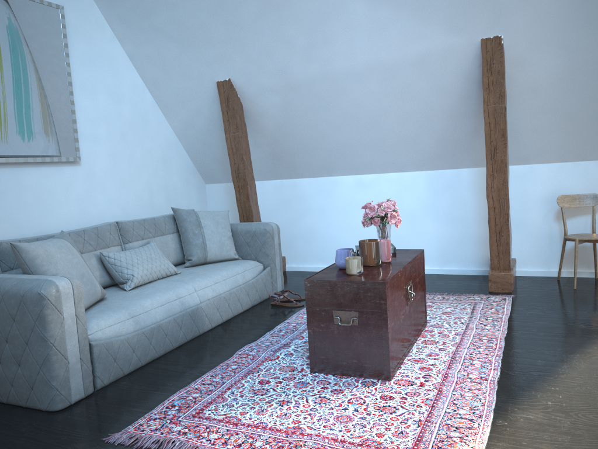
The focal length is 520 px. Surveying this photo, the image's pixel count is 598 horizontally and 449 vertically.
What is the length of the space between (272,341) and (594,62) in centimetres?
289

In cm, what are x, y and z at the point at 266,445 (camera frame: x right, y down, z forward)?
(-12, 85, 199)

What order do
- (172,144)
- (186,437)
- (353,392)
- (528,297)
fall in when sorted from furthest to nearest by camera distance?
(172,144) → (528,297) → (353,392) → (186,437)

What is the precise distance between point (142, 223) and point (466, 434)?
9.13 ft

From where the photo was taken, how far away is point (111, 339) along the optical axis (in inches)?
107

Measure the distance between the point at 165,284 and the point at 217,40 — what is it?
6.84 feet

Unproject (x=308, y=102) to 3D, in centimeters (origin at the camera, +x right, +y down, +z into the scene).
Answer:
(8, -106, 449)

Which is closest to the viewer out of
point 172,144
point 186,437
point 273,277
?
point 186,437

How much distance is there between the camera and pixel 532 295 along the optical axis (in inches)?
151

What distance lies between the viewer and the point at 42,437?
85.8 inches

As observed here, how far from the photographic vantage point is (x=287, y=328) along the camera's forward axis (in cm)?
342

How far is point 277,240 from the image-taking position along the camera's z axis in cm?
443

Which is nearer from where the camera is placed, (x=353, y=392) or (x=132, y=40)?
(x=353, y=392)

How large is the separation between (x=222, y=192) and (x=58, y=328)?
3.35 meters

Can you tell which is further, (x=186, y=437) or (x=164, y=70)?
(x=164, y=70)

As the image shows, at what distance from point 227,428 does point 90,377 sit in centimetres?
86

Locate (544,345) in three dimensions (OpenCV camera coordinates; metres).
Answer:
(1.34, 0.66, 2.83)

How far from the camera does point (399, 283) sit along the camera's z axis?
8.82 ft

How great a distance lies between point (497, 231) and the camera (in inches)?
157

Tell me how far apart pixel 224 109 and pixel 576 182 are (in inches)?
119

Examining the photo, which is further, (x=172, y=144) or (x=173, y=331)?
(x=172, y=144)

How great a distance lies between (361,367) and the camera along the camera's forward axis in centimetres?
255

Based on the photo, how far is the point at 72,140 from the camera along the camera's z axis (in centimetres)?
404
